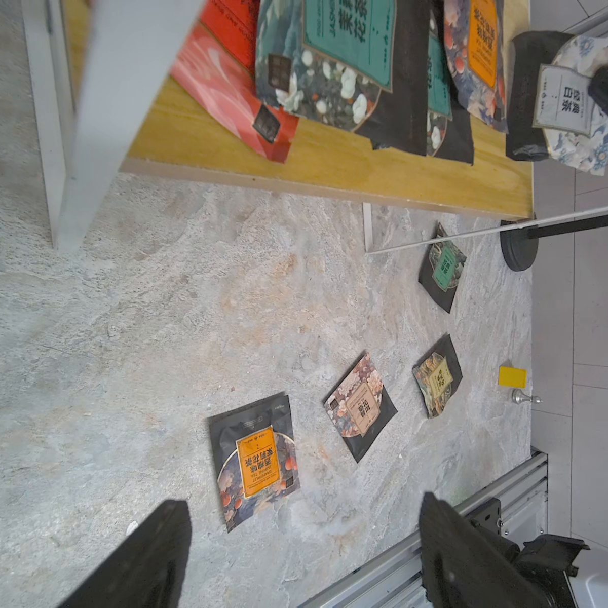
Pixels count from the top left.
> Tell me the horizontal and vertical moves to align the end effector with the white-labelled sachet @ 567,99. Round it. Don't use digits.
Nineteen centimetres right, then eleven centimetres up
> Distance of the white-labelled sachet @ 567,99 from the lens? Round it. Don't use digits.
Twenty-five centimetres
